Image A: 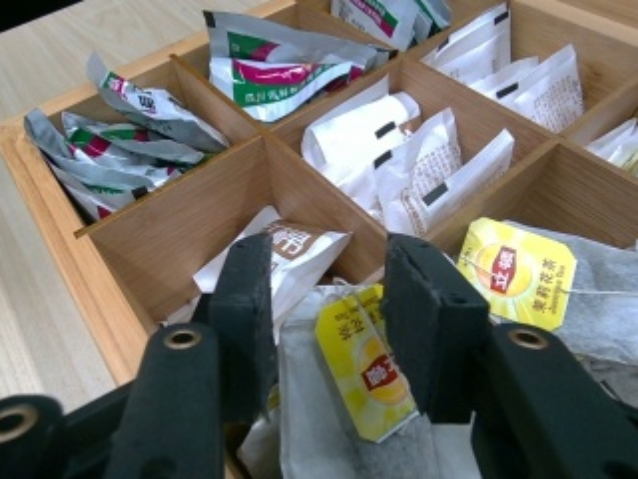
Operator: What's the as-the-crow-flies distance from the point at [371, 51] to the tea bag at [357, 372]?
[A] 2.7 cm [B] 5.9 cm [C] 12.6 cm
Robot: C
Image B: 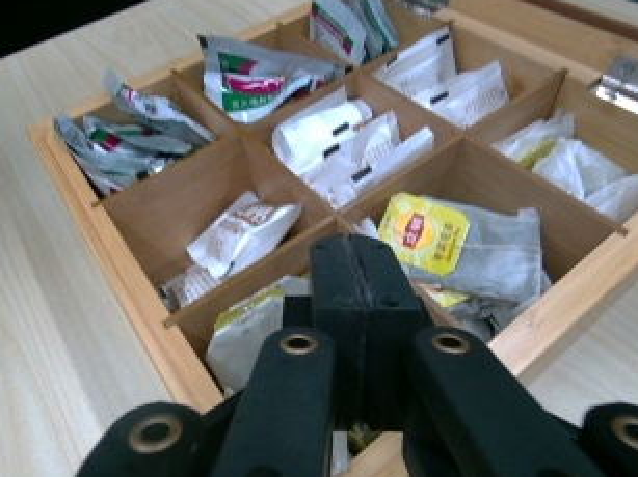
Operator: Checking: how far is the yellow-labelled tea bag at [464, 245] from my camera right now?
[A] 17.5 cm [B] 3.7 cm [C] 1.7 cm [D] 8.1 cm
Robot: A
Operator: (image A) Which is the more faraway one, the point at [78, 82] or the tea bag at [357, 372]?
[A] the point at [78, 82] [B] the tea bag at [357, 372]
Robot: A
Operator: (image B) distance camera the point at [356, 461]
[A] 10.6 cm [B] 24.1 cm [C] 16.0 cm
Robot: A
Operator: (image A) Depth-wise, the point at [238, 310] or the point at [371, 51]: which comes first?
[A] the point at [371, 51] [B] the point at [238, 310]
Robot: B
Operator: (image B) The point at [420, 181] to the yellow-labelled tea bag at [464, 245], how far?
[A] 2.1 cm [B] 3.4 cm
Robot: B
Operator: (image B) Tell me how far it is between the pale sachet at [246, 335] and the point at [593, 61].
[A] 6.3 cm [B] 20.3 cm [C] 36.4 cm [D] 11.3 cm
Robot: B
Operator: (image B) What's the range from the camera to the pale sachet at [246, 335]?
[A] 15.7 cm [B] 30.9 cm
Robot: A
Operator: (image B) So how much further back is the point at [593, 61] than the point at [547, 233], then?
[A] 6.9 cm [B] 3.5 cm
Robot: B
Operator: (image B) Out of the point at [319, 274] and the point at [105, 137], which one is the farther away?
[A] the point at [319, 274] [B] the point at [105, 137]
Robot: B
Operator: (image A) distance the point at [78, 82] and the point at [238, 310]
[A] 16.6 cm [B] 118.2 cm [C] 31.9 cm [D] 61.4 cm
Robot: C
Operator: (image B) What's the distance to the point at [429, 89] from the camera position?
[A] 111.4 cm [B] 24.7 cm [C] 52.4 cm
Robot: B
